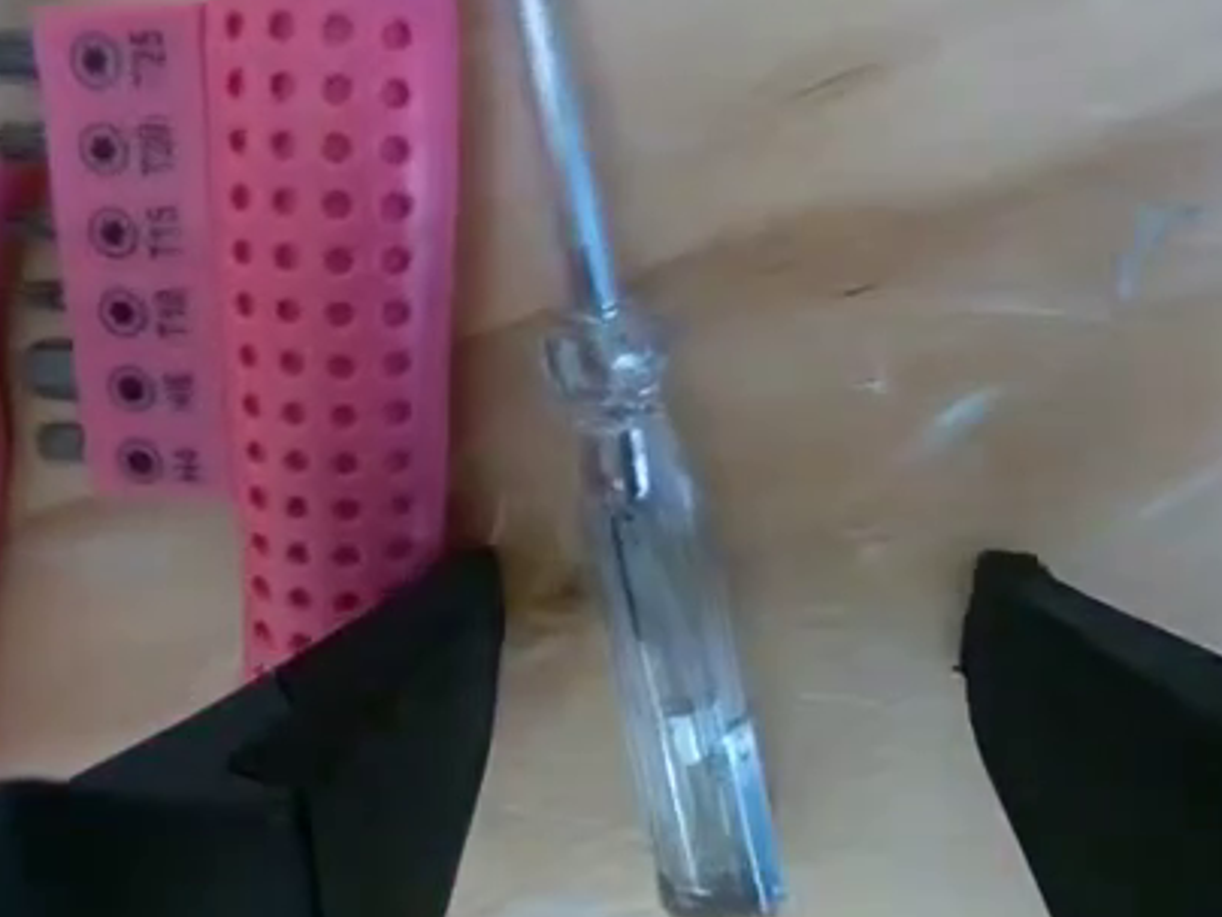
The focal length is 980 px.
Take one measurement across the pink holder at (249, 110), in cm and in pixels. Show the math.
Actual span ≈ 3.9 cm
Edges: (65, 270), (452, 270)
Span in pixels = 452 - 65 = 387 px
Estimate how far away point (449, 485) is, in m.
0.106
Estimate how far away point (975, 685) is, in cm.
9.4
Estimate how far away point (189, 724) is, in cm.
6.4
